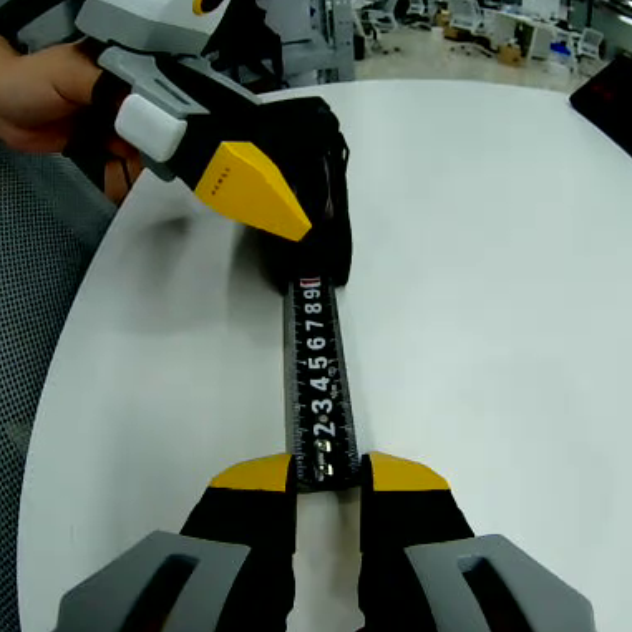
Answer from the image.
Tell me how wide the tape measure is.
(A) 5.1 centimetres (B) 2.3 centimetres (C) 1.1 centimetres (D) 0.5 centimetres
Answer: B
